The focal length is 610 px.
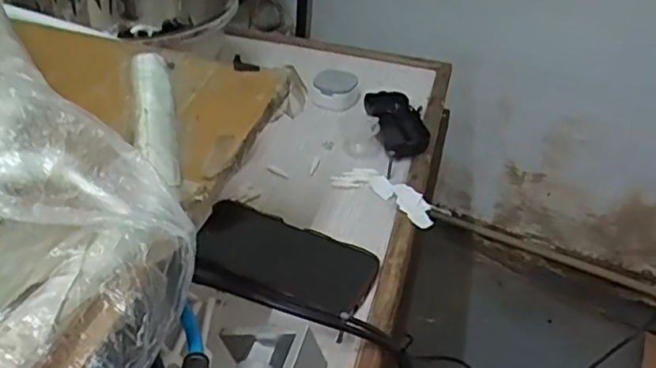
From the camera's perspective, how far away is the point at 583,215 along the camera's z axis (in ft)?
4.939

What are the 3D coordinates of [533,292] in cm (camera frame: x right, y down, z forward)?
(54.4, 28.8, 162.5)

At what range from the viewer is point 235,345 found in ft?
1.262

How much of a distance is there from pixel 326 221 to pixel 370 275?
0.076 m

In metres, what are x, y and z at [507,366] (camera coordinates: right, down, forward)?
(0.433, 0.442, 1.480)

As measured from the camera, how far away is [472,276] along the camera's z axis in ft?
5.292

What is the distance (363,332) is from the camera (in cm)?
44.9

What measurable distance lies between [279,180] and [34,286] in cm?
36.8

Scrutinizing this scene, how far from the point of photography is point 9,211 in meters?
0.302

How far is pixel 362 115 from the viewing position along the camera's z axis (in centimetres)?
73.3

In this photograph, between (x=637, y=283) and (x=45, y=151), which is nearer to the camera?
(x=45, y=151)

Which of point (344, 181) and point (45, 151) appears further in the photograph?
point (344, 181)

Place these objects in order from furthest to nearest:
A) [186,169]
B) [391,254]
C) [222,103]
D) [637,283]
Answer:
[637,283] > [391,254] > [222,103] > [186,169]

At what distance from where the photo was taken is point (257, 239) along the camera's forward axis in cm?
54.2

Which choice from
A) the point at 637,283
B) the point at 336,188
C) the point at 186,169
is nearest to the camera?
the point at 186,169

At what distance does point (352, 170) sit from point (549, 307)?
1.109m

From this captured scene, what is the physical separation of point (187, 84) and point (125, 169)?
0.148 m

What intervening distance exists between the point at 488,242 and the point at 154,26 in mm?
1158

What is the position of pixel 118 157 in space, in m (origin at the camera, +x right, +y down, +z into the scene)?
(-0.112, -0.014, 0.327)

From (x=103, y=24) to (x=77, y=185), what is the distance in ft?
1.701

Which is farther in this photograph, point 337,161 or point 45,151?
point 337,161

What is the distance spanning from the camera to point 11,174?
30.5 centimetres

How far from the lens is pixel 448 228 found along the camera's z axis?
1.759 m
